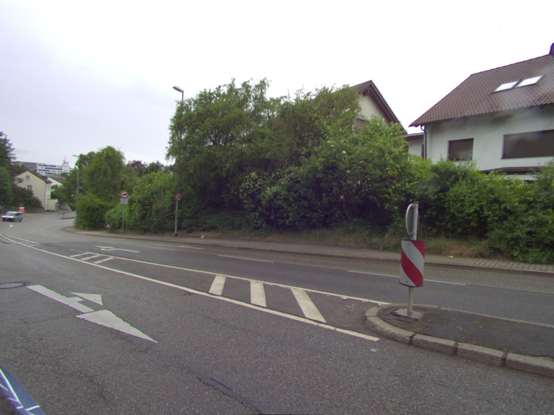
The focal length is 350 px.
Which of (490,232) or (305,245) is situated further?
(305,245)

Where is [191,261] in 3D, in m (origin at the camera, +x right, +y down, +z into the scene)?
(-2.72, 1.67, 10.97)

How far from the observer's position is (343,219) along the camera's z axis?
54.1ft

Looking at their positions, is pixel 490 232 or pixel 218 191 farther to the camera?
pixel 218 191

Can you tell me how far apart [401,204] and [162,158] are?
15385 millimetres

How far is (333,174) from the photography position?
627 inches

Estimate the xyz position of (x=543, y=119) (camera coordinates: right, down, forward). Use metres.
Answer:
(14.10, -4.55, 18.20)

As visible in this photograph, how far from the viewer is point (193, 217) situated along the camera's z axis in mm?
24105

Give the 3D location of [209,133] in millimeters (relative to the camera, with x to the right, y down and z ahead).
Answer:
(-4055, -4328, 20833)

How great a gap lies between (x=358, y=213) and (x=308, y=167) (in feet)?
10.5

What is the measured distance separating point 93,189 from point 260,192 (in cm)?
3384

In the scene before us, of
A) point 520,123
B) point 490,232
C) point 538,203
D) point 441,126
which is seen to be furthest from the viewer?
point 441,126

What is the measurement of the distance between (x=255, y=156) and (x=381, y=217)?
744 centimetres

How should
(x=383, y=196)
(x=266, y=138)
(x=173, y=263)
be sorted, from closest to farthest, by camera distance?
(x=173, y=263), (x=383, y=196), (x=266, y=138)

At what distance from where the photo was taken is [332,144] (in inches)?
574

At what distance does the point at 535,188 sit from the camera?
461 inches

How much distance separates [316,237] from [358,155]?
4.38 m

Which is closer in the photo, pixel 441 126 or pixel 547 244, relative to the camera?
pixel 547 244

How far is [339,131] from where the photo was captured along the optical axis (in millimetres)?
16967

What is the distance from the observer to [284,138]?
1756 centimetres

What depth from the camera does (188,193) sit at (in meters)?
24.3

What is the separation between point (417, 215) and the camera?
565 inches

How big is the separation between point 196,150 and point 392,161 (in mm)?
11357
